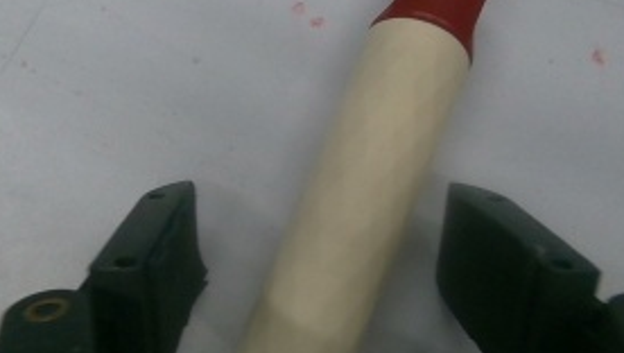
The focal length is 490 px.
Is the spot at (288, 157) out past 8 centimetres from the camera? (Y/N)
Y
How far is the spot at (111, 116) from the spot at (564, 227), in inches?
~4.2 inches
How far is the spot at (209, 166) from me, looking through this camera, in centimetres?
It's 11.2 centimetres away.
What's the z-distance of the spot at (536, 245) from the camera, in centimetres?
Close to 7.2 centimetres.
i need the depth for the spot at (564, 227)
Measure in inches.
Maybe 4.5 inches.
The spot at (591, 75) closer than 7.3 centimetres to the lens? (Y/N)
N
